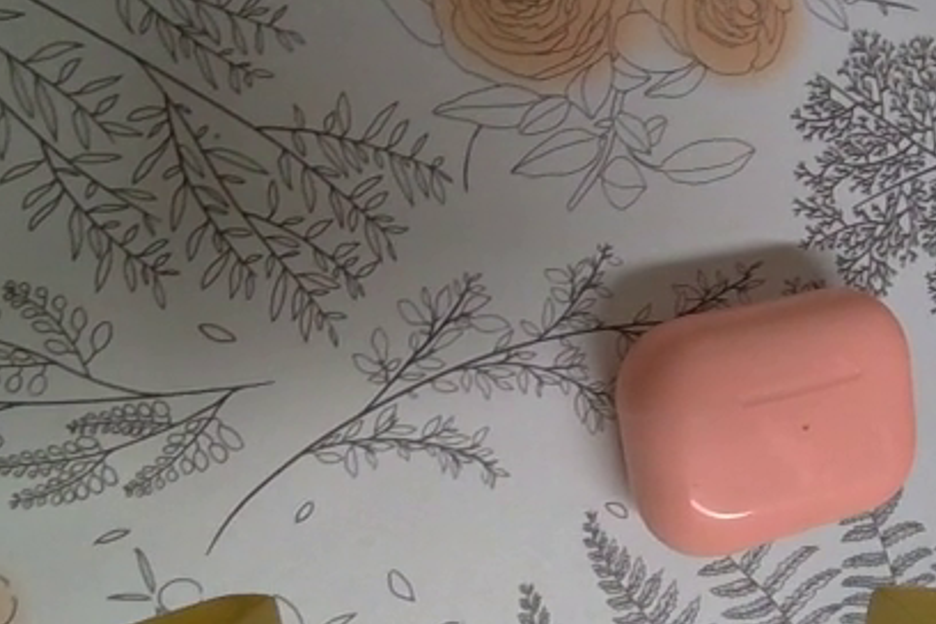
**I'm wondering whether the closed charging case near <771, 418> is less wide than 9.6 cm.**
Yes.

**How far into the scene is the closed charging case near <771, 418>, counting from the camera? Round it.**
6 in.

